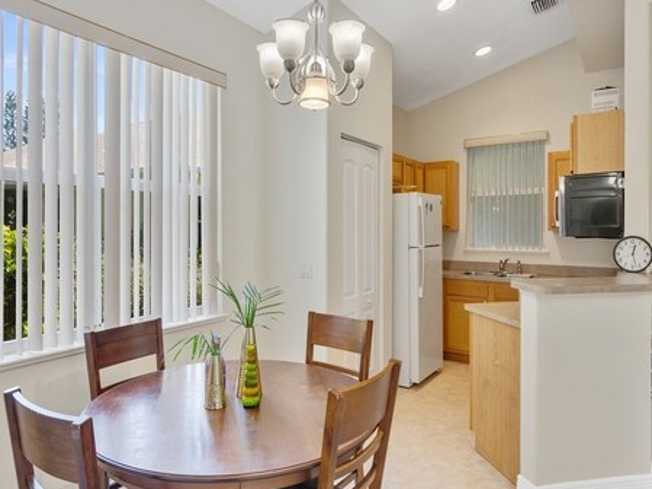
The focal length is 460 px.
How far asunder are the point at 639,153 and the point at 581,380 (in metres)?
1.44

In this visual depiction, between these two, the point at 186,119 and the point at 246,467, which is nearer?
the point at 246,467

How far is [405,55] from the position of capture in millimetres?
4291

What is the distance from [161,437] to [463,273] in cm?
430

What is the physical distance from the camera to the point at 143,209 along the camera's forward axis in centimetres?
250

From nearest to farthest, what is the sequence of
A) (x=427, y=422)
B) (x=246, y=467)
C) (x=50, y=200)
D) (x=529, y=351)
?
(x=246, y=467) → (x=50, y=200) → (x=529, y=351) → (x=427, y=422)

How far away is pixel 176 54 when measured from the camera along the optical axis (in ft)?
8.62

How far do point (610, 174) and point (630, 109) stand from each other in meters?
0.78

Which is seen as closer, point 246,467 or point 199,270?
point 246,467

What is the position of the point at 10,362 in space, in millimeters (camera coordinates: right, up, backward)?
(-1326, -493, -1894)

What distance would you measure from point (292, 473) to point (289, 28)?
148cm

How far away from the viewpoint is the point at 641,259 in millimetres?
2805

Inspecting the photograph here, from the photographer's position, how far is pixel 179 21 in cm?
265

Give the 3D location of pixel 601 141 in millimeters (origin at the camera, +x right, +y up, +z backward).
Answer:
(2090, 788, -3615)

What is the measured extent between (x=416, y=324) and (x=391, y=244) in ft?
2.43

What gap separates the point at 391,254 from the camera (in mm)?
4162

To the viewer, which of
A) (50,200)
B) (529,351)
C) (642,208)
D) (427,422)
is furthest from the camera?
(427,422)

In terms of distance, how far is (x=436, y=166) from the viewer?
17.9 ft

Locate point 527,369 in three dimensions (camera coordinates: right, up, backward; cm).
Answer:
(102, -63, -243)

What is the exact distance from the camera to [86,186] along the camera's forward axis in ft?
7.19

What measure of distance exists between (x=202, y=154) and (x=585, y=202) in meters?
2.97

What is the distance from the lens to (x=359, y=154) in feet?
12.0

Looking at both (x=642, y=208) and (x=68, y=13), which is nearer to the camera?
(x=68, y=13)
